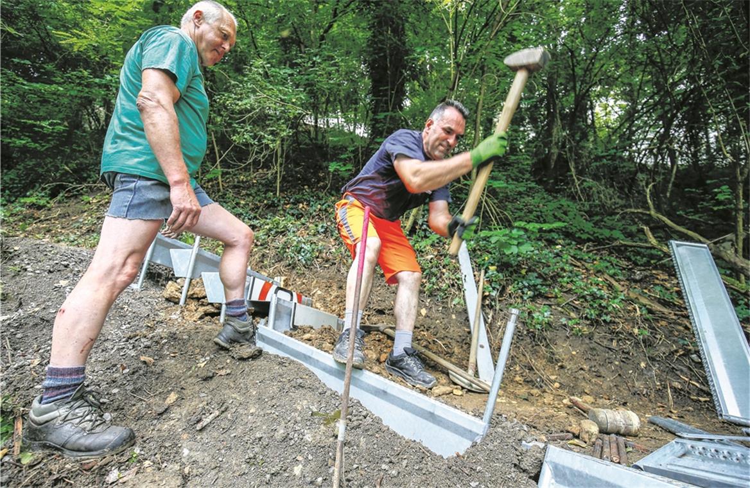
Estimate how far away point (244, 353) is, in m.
2.123
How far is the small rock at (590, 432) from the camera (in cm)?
193.6
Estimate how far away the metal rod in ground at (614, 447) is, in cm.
179.6
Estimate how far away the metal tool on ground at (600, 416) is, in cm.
212.5
